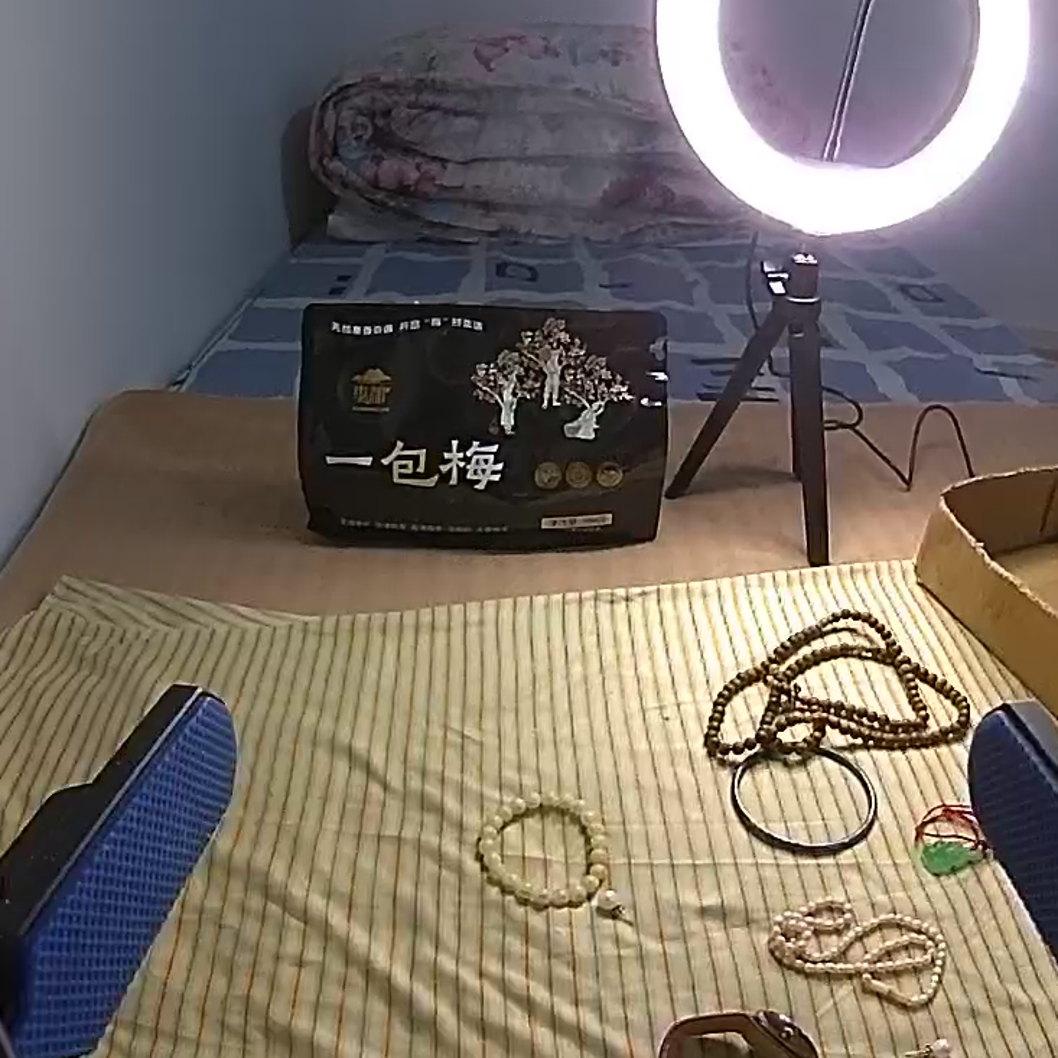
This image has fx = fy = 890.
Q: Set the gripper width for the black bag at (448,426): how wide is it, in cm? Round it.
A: 16 cm
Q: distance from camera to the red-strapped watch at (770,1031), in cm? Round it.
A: 27 cm
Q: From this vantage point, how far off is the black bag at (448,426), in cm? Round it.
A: 55 cm
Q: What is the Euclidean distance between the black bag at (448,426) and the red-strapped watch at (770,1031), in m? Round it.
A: 0.39 m
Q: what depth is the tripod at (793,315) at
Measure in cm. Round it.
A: 56 cm
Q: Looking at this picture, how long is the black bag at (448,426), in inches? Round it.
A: 9 in
